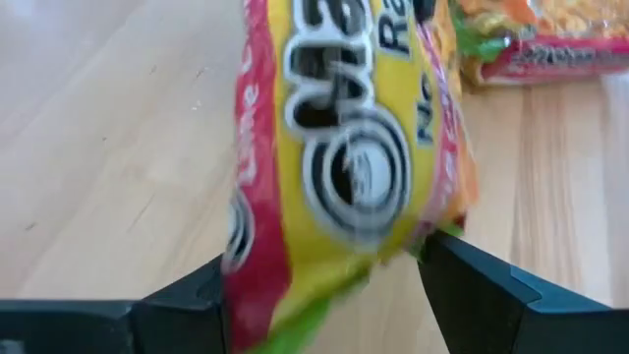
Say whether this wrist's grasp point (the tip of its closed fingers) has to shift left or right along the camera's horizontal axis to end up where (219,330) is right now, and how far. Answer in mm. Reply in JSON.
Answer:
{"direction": "left", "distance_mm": 28}

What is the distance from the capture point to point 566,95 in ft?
0.656

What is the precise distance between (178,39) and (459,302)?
0.642ft

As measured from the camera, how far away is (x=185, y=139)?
158 millimetres

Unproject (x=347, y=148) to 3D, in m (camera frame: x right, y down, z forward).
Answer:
(0.006, -0.006, 0.064)

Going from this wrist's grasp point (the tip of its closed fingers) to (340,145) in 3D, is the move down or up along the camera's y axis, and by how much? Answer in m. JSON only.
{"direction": "up", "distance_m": 0.026}

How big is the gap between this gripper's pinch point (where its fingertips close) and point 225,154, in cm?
8.0

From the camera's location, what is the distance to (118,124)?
15.8 cm

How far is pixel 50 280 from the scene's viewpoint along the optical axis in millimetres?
125

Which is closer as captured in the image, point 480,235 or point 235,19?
point 480,235

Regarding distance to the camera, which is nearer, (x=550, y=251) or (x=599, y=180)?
(x=550, y=251)

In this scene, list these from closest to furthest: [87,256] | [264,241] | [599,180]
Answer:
[264,241], [87,256], [599,180]

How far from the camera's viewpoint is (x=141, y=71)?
0.174 m

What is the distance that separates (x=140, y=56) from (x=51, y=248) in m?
0.109

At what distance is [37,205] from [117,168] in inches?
1.34

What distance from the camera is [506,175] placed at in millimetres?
169

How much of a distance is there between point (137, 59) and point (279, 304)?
0.562ft

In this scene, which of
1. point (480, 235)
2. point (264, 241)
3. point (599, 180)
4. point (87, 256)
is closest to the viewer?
point (264, 241)

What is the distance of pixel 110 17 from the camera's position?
0.188 meters

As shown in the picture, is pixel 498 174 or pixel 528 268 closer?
pixel 528 268

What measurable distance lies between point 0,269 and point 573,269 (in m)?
0.249

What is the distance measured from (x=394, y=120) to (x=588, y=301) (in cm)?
5.1

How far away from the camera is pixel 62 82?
0.542 ft

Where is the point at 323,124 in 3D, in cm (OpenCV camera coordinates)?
(0.1, -1.1, 6.3)

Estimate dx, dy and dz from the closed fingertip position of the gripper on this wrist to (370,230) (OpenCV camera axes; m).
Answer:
(0.001, -0.008, -0.041)

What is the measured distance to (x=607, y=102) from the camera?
0.660 ft

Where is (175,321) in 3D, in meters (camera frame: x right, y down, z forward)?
(-0.019, 0.019, 0.043)
